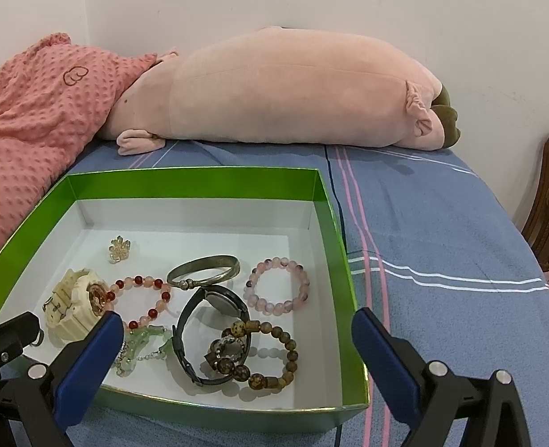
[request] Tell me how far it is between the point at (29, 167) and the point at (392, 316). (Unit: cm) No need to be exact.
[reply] Roughly 51 centimeters.
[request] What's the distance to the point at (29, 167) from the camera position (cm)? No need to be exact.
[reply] 29 centimeters.
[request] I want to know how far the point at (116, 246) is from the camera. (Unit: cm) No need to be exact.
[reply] Somewhere near 24 centimeters.
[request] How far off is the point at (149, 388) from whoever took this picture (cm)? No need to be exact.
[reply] Roughly 15 centimeters.
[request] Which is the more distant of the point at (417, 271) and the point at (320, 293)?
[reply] The point at (417, 271).
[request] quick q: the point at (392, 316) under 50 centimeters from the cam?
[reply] Yes.
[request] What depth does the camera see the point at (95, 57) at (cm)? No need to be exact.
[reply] Depth: 40 centimeters.
